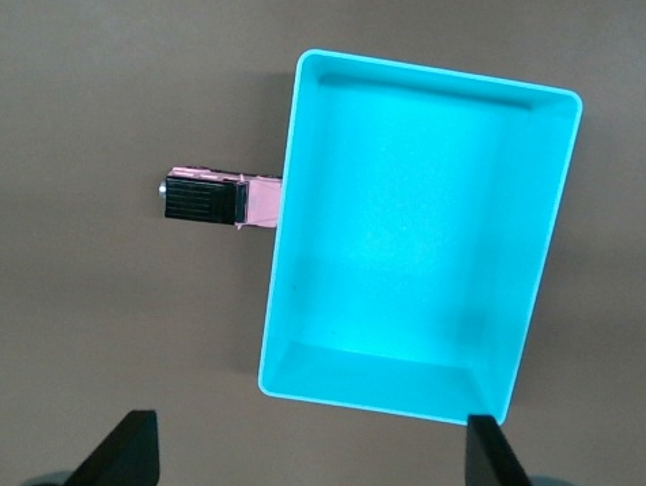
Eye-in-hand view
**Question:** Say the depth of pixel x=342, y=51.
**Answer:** 0.522m

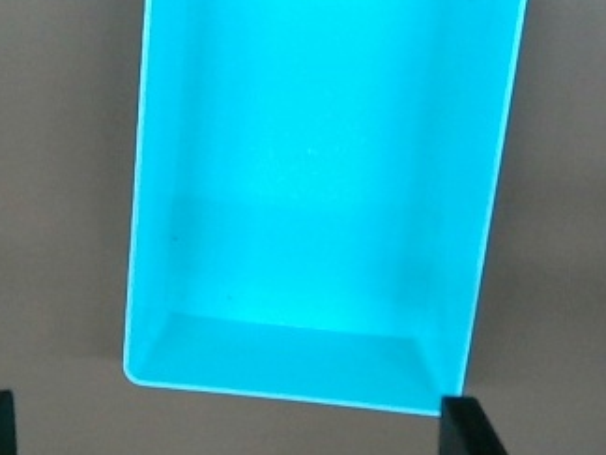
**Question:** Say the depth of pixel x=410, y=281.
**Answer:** 0.599m

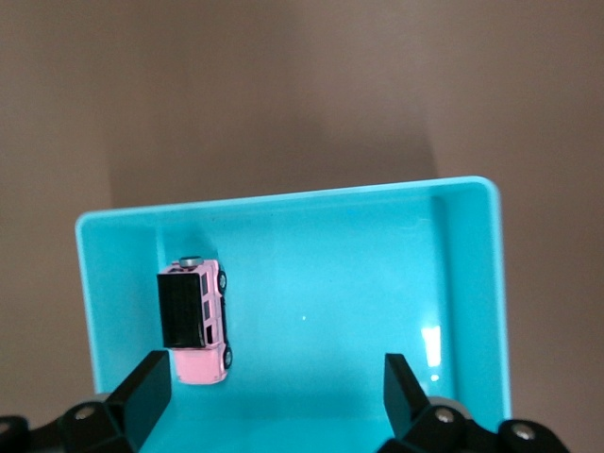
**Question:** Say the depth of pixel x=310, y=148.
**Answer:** 0.352m

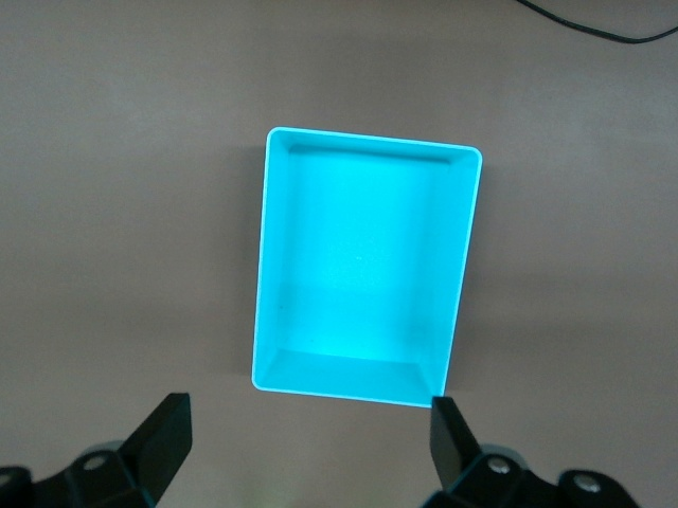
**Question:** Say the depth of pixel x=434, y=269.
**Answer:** 0.550m

